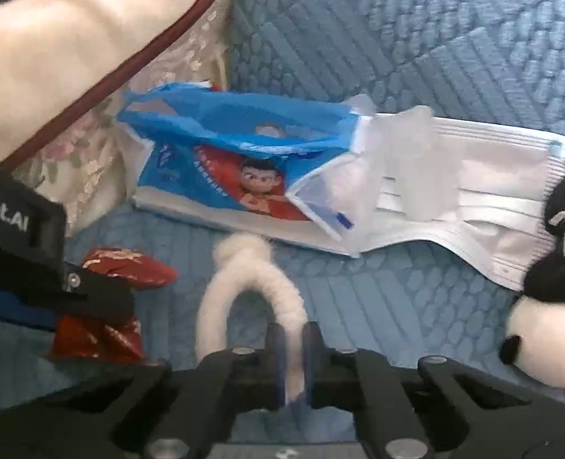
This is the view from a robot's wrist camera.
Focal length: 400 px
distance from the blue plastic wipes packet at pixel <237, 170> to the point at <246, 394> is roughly 13.7 cm
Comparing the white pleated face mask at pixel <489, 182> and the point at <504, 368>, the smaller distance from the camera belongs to the point at <504, 368>.
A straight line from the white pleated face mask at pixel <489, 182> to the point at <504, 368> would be 10.4 cm long.
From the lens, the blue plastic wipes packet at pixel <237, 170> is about 20.6 cm away.
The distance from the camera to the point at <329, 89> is 24.4 cm.
